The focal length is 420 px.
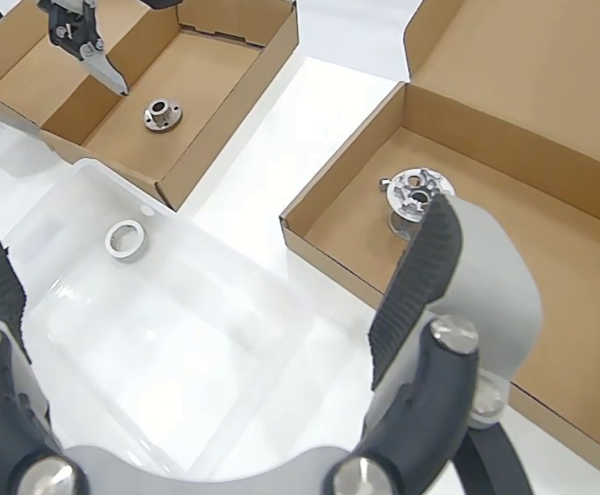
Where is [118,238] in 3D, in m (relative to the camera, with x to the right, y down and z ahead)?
(-0.216, -0.003, 0.478)

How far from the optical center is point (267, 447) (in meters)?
0.391

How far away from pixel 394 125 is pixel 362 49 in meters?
0.888

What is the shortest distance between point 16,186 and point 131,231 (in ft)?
0.663

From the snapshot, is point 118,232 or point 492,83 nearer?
point 492,83

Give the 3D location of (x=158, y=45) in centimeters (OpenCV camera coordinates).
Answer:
(-21.9, -30.4, 59.8)

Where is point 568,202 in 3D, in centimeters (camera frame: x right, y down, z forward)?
(25.6, -4.2, 45.0)

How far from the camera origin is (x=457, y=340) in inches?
3.30

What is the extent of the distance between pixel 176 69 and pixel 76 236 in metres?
0.285

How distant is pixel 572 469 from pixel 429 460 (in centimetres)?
37.3

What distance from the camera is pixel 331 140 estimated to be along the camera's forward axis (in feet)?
1.673

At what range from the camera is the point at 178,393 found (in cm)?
41.2

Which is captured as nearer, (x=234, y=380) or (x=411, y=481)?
(x=411, y=481)

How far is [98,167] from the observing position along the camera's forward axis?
0.425 m

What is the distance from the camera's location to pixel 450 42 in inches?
17.05

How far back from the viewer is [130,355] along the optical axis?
428mm

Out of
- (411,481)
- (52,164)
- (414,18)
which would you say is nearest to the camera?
(411,481)

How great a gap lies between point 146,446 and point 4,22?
0.658 meters

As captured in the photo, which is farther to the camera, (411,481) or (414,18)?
(414,18)

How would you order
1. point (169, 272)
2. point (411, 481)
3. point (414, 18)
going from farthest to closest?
point (169, 272) → point (414, 18) → point (411, 481)

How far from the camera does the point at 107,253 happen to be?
47.3 centimetres

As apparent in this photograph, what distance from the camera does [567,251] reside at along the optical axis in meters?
0.432

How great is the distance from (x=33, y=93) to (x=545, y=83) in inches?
25.34
